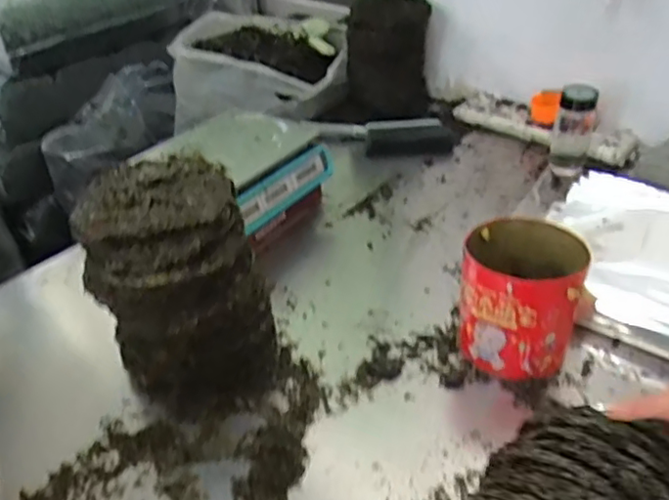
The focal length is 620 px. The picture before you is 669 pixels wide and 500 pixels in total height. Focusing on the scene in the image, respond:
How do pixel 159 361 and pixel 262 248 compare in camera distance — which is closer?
pixel 159 361

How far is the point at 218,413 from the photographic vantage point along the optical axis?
91.2 cm

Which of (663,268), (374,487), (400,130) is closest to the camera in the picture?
(374,487)

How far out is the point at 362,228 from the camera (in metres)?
1.246

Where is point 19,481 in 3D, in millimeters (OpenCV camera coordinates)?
(-563, 415, 1113)

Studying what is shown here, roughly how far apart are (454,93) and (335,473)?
1181 millimetres

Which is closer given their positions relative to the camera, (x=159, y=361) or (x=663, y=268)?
(x=159, y=361)

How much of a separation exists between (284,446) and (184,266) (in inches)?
11.11

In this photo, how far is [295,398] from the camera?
2.999 feet

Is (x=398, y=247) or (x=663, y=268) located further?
(x=398, y=247)

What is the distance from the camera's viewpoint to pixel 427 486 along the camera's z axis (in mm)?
799

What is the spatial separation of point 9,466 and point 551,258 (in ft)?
3.263

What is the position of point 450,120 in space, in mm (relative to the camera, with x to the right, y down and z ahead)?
(298, -334, 1606)

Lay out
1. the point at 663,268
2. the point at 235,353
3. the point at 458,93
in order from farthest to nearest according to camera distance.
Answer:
the point at 458,93, the point at 663,268, the point at 235,353

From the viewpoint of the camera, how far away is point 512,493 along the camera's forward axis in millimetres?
568

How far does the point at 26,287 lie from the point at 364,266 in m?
0.611

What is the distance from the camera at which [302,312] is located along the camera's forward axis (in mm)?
1065

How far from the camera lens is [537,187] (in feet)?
4.316

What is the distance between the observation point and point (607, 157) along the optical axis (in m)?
1.608

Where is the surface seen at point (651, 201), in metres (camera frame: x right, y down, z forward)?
(0.566, -0.086, 1.113)

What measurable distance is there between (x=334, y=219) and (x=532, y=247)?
45.1 centimetres

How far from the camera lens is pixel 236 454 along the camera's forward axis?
0.838m

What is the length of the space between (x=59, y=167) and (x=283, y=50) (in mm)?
798
